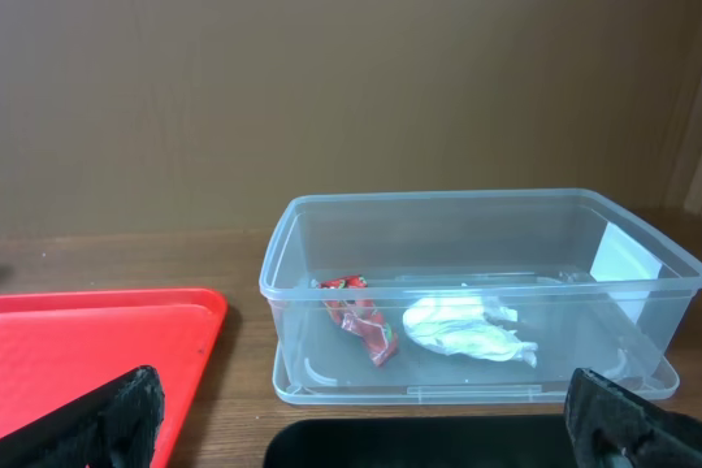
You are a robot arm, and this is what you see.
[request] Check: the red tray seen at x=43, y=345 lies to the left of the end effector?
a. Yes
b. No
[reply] a
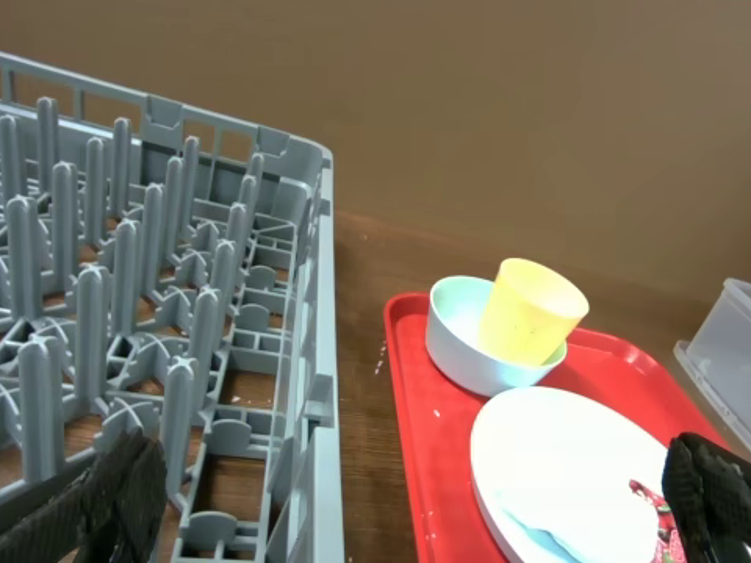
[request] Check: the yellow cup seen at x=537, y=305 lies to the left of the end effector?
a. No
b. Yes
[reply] a
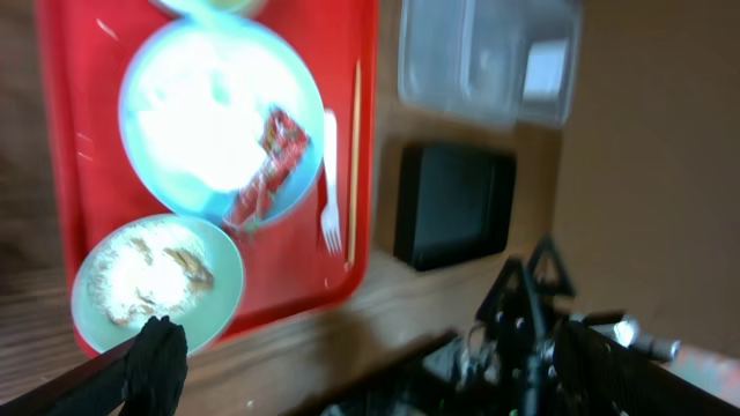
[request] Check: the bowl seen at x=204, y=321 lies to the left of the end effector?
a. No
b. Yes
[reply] b
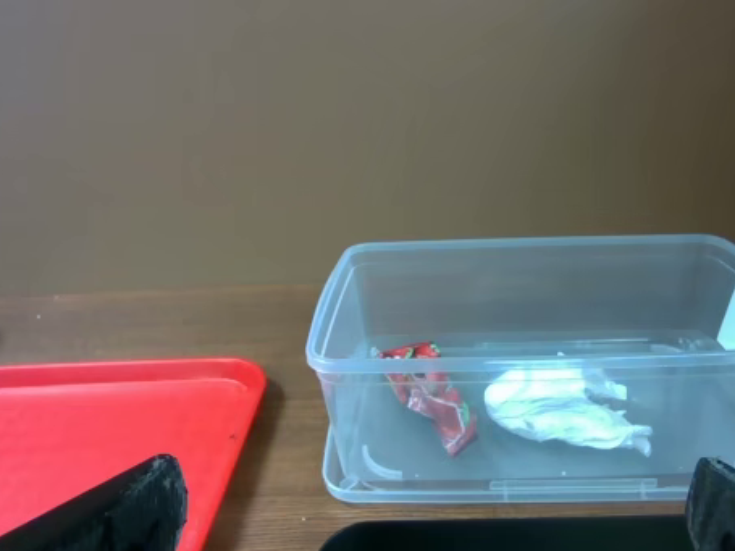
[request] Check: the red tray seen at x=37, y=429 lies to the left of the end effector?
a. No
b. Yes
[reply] b
